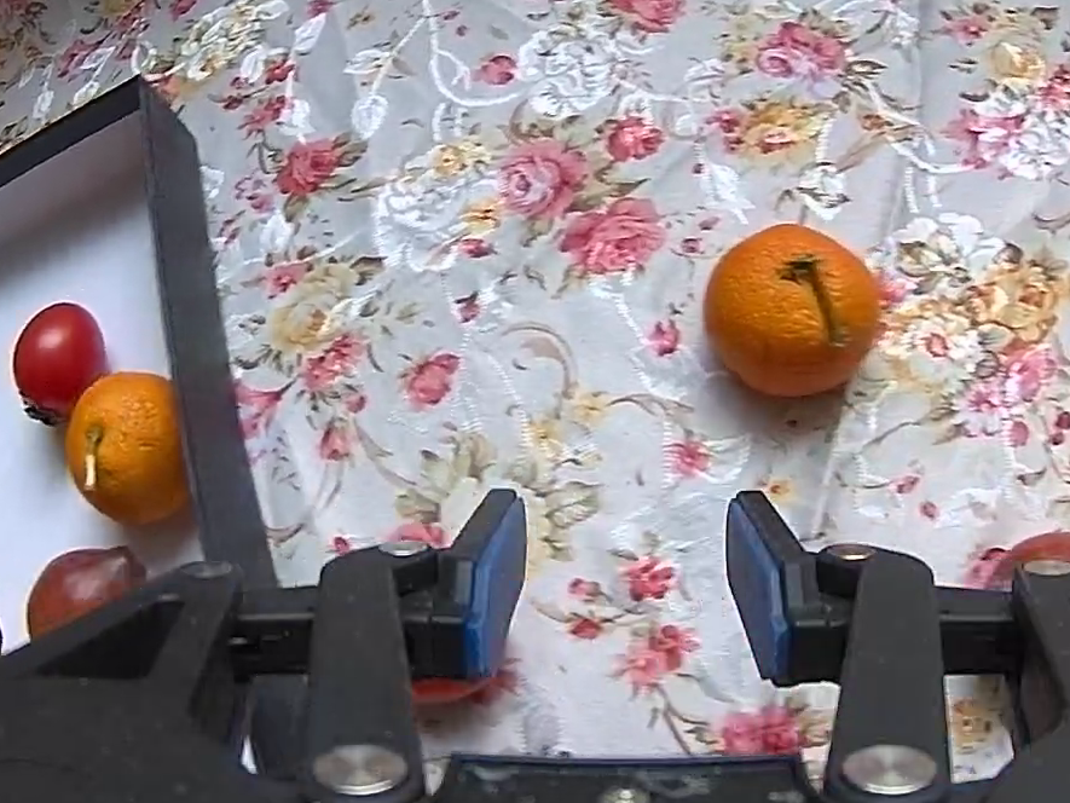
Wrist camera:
Query: Cropping away the half of the image without the mandarin at (x=790, y=301), which half would be kept, right or left?
[A] left
[B] right
Result: B
Query: Should the operator aim the camera further right or left to push the mandarin at (x=790, y=301) out of the frame sooner?
[A] left
[B] right
Result: A
